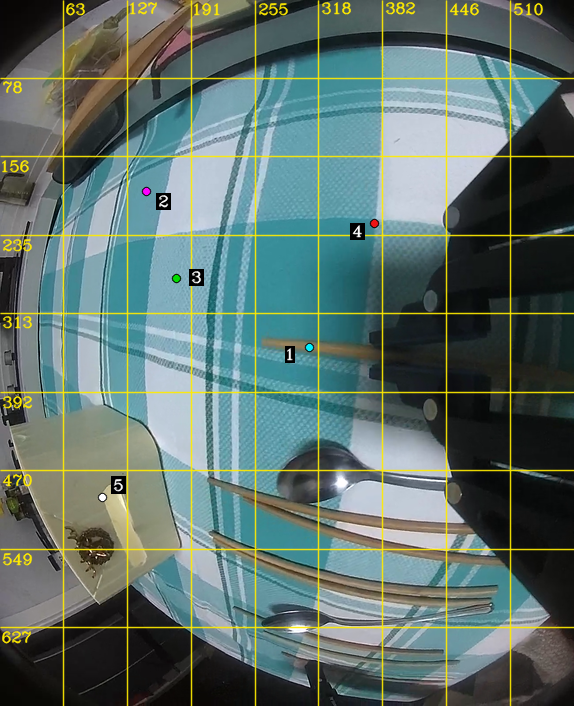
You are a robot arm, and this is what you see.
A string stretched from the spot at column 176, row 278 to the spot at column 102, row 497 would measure 7.0 inches.
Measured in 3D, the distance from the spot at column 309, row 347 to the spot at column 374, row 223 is 2.8 inches.
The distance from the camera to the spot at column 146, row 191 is 7.3 inches.
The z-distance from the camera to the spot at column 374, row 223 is 4.7 inches.
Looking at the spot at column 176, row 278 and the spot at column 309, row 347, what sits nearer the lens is the spot at column 309, row 347.
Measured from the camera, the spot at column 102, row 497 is 5.6 inches away.
